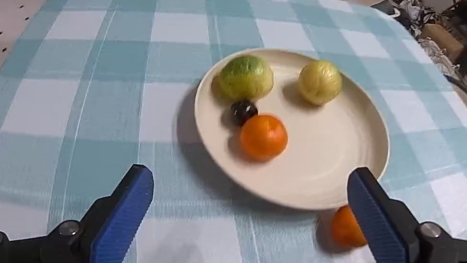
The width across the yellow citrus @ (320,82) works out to 5 centimeters.
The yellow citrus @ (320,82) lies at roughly 29 centimeters from the camera.
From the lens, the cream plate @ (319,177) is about 25 centimeters away.
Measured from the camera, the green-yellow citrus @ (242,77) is 27 centimeters away.
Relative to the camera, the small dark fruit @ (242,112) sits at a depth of 27 centimeters.
